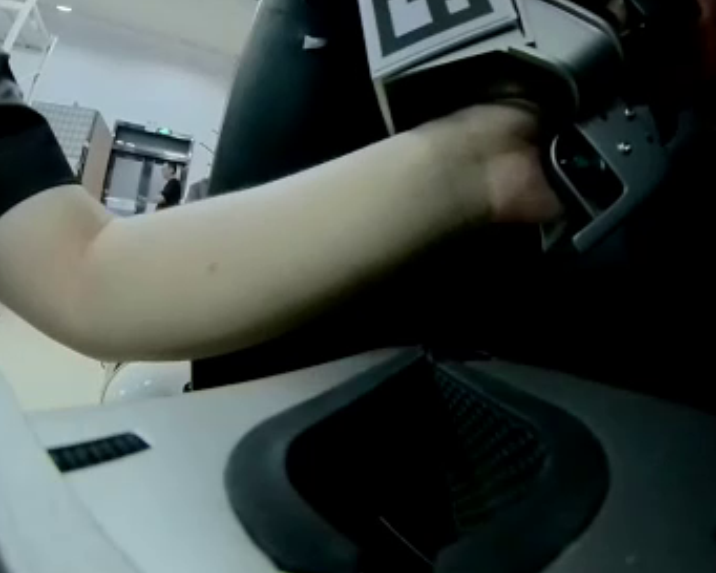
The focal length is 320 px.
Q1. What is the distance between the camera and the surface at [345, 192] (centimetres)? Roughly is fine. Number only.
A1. 13

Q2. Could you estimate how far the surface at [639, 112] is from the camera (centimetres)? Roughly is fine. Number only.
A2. 8

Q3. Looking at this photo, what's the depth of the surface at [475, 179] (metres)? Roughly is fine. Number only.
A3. 0.12

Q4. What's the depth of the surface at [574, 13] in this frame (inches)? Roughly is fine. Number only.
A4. 3

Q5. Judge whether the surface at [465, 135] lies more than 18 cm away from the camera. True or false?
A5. False

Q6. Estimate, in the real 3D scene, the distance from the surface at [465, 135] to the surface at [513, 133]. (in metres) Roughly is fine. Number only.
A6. 0.02

